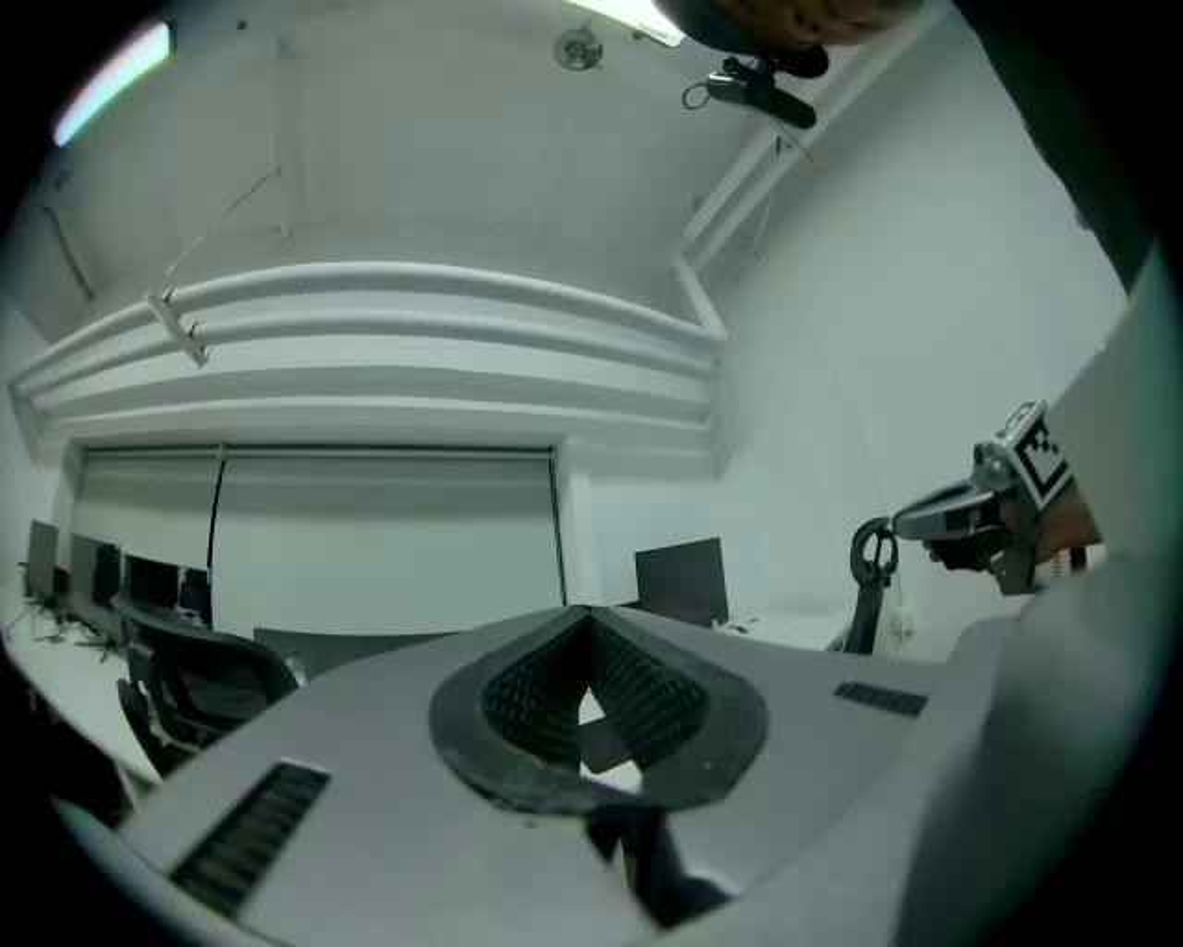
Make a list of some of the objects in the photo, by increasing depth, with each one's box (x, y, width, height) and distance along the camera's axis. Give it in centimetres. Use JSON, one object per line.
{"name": "black monitor", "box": [636, 538, 92, 89], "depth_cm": 104.8}
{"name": "white pipe", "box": [671, 253, 57, 89], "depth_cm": 120.2}

